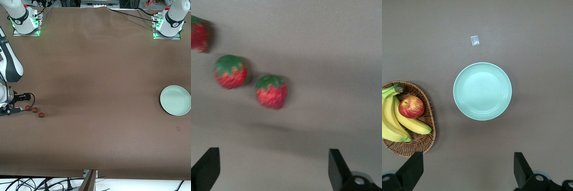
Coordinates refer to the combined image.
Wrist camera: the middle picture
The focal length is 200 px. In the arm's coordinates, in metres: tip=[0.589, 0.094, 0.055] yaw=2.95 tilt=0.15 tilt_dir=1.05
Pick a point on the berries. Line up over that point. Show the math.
Berries: at (230, 71)
Where the gripper would land: (281, 122)
Gap right in the image ≈ -0.043 m
Gap up in the image ≈ 0.065 m
Image right, in the arm's axes = (cos(yaw), sin(yaw)) = (cos(2.95), sin(2.95)) = (-0.982, 0.190)
Image up, in the arm's axes = (-sin(yaw), cos(yaw)) = (-0.190, -0.982)
Move = gap right · image right + gap up · image up = -0.043 · (-0.982, 0.190) + 0.065 · (-0.190, -0.982) = (0.030, -0.072) m
New position = tip + move = (0.589, 0.094) + (0.030, -0.072) = (0.619, 0.022) m
Length of the move = √(0.030² + (-0.072)²) = 0.078 m
Lined up before the move (within 0.02 m)? 0.078 ≥ 0.02, so no
